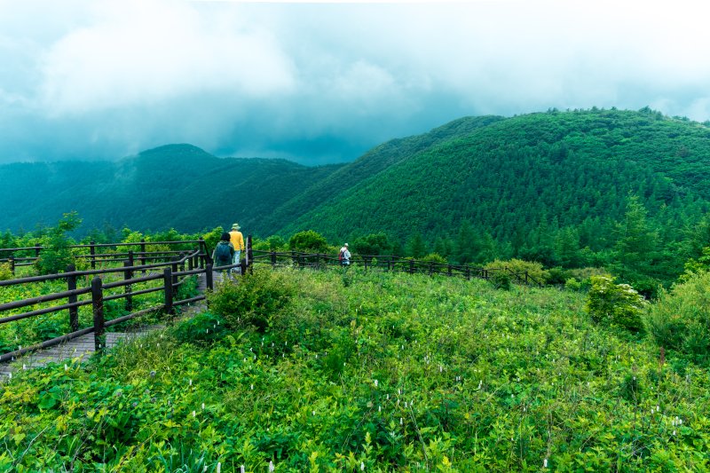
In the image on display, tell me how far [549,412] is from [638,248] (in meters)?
60.1

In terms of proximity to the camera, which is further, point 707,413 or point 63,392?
point 707,413

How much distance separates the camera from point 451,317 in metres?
9.80

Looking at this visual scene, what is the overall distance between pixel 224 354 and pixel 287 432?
2.53 m

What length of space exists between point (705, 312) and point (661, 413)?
573 cm

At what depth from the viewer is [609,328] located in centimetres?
1193

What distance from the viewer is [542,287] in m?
32.6

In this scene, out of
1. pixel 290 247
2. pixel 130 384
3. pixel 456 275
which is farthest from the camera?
pixel 290 247

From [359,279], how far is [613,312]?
9.38m

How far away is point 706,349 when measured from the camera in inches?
321

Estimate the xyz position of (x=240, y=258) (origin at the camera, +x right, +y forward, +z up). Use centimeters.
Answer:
(-405, 1276, -78)

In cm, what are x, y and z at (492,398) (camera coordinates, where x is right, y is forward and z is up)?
(185, 489, -218)

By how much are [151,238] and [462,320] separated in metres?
38.2

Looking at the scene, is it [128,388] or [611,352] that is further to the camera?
[611,352]

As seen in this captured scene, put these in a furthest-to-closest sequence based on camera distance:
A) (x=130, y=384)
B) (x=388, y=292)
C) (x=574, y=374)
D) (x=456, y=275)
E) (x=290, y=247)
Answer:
(x=290, y=247)
(x=456, y=275)
(x=388, y=292)
(x=574, y=374)
(x=130, y=384)

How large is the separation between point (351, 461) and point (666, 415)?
4337 mm

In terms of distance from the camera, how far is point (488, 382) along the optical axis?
5746 millimetres

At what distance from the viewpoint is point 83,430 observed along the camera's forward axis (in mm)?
3350

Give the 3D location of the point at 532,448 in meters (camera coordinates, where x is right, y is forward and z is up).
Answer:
(1.93, 3.92, -2.30)

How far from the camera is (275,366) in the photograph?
5852 mm

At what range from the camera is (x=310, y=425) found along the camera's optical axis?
3961mm

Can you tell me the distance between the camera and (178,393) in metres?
4.28

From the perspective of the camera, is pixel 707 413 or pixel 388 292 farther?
pixel 388 292
